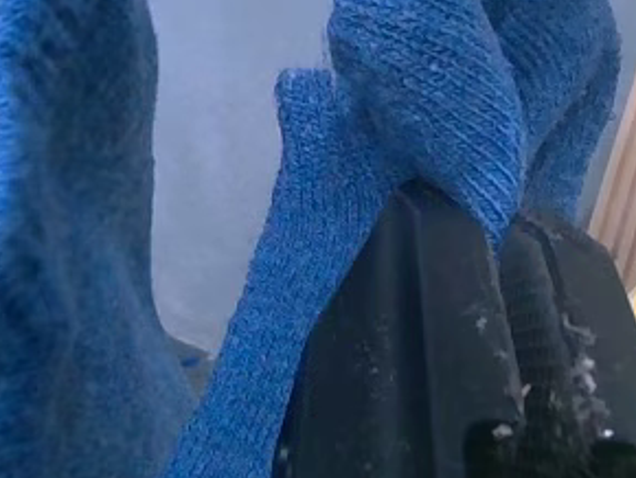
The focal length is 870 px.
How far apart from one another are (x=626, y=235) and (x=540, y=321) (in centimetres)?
38.2

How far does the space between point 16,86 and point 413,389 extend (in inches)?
1.92

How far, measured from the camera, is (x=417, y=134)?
8.8cm

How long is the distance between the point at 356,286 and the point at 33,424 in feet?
0.119

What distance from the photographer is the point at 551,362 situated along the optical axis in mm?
67

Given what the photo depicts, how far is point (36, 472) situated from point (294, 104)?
5.1 cm

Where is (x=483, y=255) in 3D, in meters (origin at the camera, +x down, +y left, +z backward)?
(0.001, -0.014, -0.074)

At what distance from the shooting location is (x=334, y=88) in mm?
103

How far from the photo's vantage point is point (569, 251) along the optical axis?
0.264 ft

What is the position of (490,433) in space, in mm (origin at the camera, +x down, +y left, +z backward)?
(14, -12, -61)

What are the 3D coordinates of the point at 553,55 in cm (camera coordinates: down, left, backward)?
(-2.3, -2.9, -10.3)

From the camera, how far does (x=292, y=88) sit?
0.360ft

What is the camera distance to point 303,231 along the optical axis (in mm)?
101

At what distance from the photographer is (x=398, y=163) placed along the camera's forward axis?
9.3 centimetres

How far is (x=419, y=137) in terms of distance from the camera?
0.288 feet

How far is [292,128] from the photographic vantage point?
0.107 m
